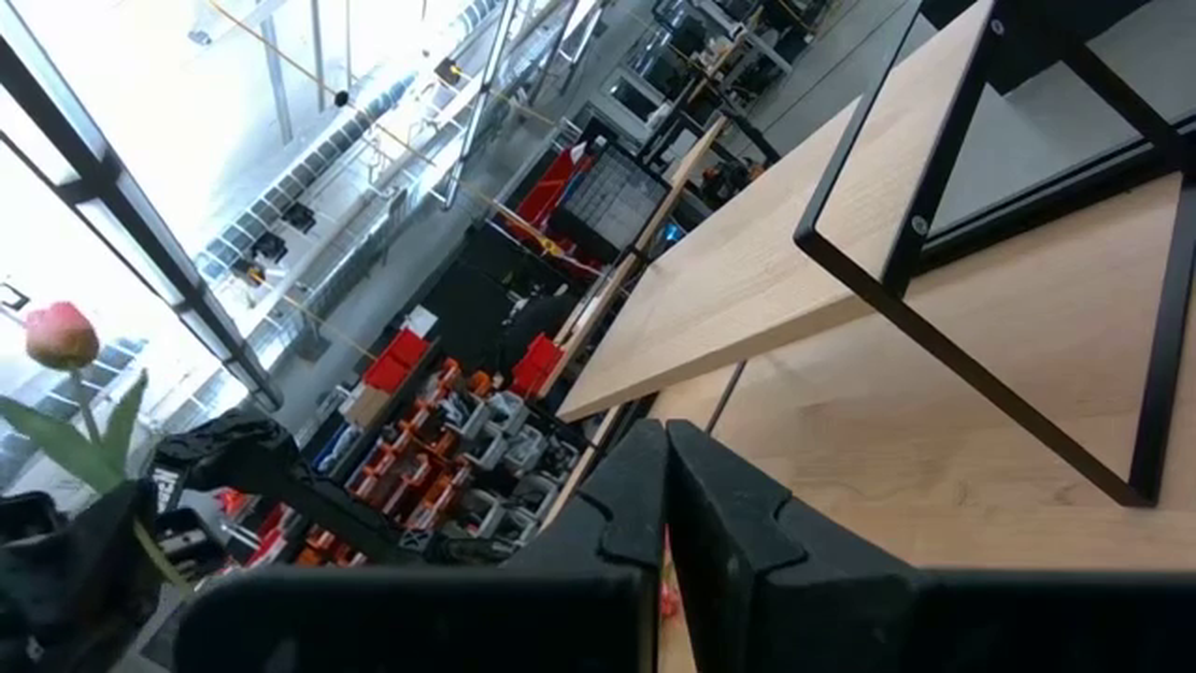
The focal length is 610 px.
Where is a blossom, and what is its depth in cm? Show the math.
Pixel: (60, 335)
Edges: (47, 307), (73, 369)
Size in pixels = √((73 - 47)² + (369 - 307)²) = 67 px
Physical size ≈ 4.2 cm
Depth = focal length · physical size / size in pixels = 610 · 4.2 / 67 = 38.2 cm
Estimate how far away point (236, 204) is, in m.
3.178
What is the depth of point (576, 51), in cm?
391.6
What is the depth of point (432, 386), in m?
2.282
